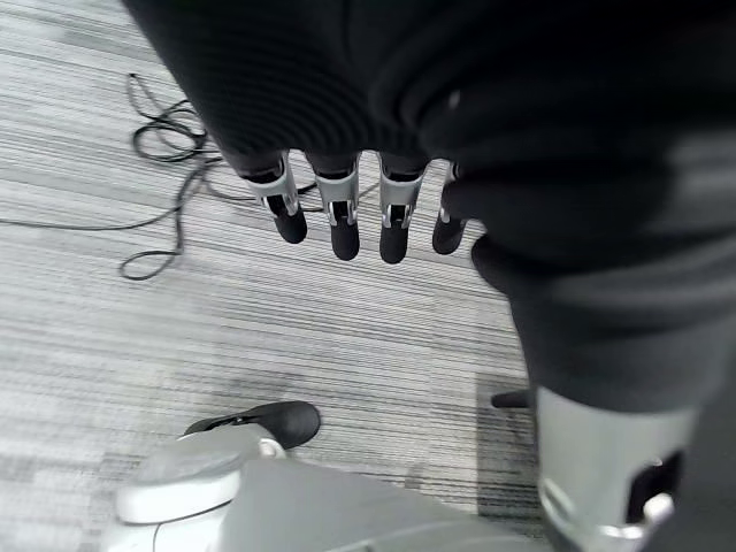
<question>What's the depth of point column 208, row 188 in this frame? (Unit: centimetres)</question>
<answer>60.5</answer>
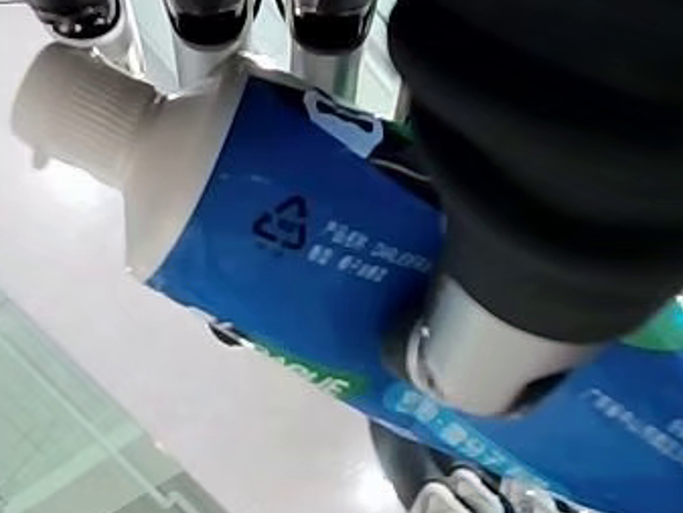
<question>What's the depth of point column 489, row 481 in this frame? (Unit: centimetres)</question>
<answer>21.6</answer>
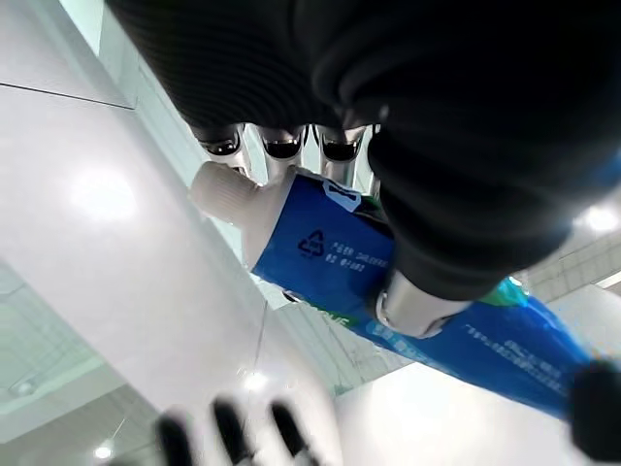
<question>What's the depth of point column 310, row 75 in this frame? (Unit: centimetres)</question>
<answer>6.1</answer>
